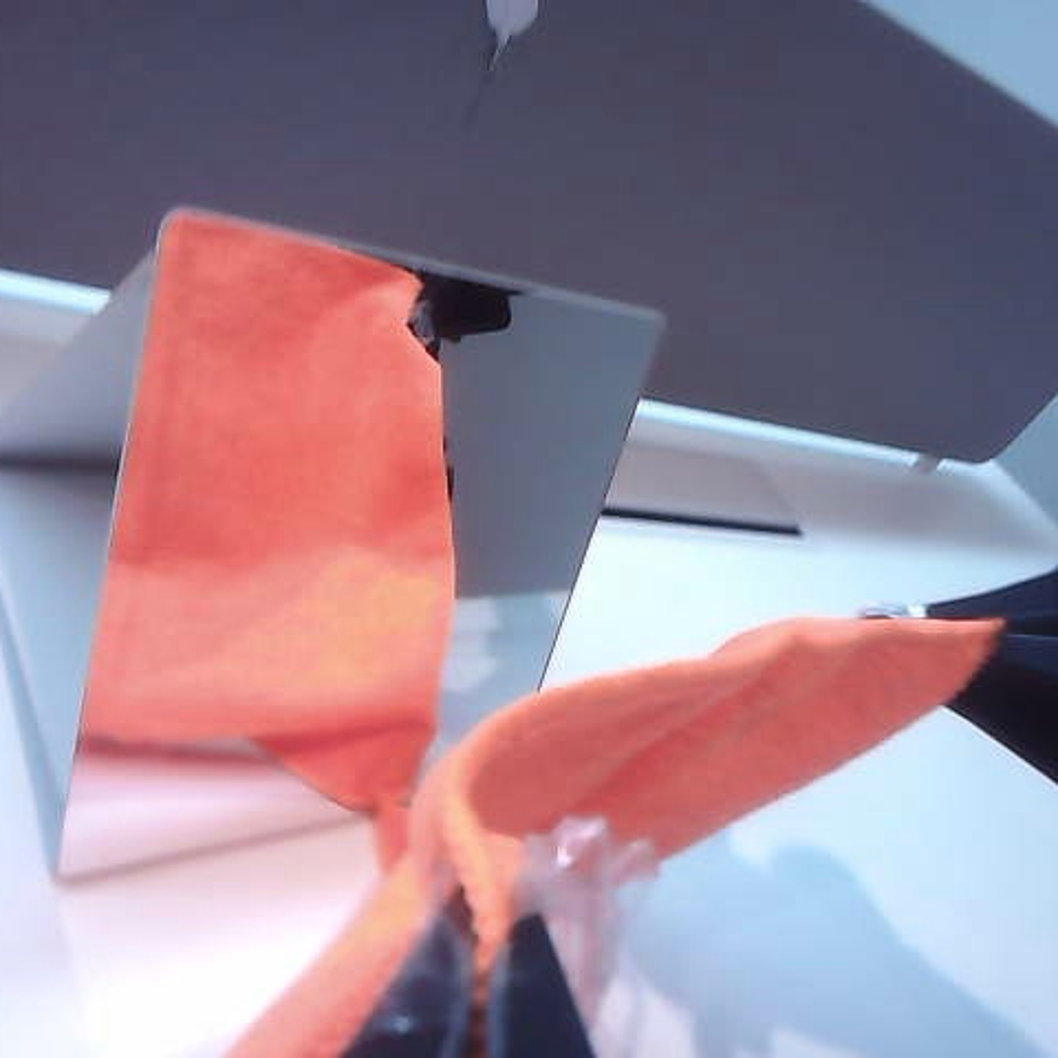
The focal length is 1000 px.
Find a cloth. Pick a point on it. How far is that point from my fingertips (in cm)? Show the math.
Where the fingertips would meet: pixel (487, 932), depth ≈ 9.5 cm
Cloth: pixel (281, 589), depth ≈ 34.6 cm
Forward = object depth − fingertip depth = 34.6 − 9.5 = 25.1 cm
Right of the fingertips ≈ -9.6 cm
Down from the fingertips ≈ -1.8 cm
Distance = √(forward² + right² + down²) = √(25.1² + (-9.6)² + (-1.8)²) = 26.9 cm
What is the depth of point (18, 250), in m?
0.543
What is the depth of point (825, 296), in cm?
82.9
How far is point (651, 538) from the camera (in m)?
0.723
